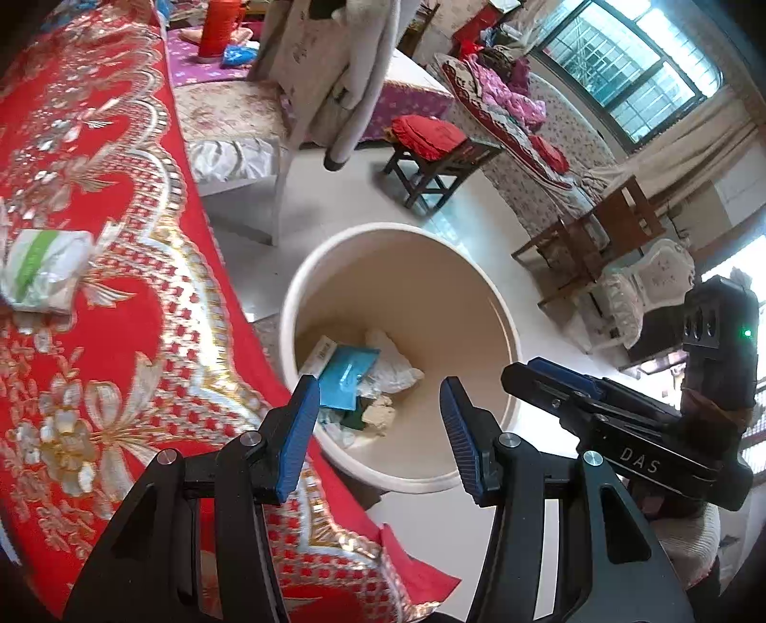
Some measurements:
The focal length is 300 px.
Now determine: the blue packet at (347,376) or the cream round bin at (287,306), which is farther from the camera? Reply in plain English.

the blue packet

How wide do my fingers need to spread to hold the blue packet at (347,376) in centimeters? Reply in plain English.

I'd put it at 5.9 cm.

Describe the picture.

A gripper with two jaws is held above a pale round bin containing some litter, beside a red embroidered cloth in a room with chairs, a couch and a window.

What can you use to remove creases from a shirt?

An iron or a steamer

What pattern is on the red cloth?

It has ornate gold and silver flowers and leaves with scalloped borders.

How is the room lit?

Bright light comes in through the windows and reflects off the pale, shiny floor.

